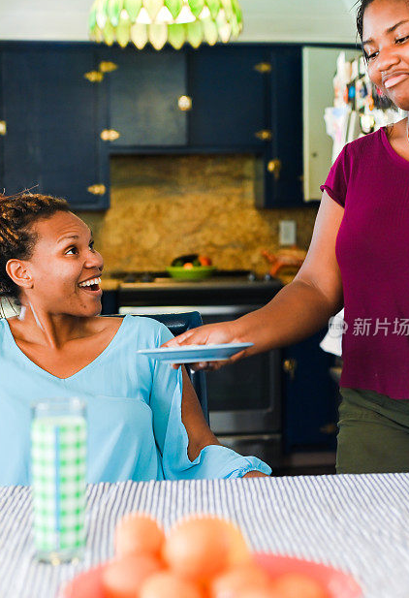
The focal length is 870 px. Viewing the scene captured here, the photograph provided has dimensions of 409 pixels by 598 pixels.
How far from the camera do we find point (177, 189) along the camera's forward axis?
4.82 m

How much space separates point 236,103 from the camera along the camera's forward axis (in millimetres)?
4457

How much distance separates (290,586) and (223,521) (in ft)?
0.28

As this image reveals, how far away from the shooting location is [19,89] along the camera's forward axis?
4.38 metres

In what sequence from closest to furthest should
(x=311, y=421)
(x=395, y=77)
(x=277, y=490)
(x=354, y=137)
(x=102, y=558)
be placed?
(x=102, y=558) → (x=277, y=490) → (x=395, y=77) → (x=354, y=137) → (x=311, y=421)

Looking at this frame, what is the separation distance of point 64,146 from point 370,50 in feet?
9.81

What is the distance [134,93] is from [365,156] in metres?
2.87

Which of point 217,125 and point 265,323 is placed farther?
point 217,125

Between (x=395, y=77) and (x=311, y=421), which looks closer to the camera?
(x=395, y=77)

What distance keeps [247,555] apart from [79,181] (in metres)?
3.89

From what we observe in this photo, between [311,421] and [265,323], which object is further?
[311,421]

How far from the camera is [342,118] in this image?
12.4 feet

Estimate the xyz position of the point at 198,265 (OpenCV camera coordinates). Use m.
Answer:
(-0.03, -0.17, 4.50)

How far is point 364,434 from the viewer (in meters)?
1.58

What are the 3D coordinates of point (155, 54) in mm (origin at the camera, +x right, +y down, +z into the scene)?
(-242, -1210, 4381)

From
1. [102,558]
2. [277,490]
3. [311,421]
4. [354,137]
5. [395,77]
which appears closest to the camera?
[102,558]

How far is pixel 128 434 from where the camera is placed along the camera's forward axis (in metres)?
1.66

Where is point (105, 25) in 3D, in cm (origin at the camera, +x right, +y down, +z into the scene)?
(-38, -104, 336)

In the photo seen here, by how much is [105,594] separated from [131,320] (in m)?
1.13

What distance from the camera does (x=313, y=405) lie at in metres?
4.29

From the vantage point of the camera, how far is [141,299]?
13.6 feet

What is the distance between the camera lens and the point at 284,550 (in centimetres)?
102

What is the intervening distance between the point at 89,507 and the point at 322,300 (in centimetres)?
72
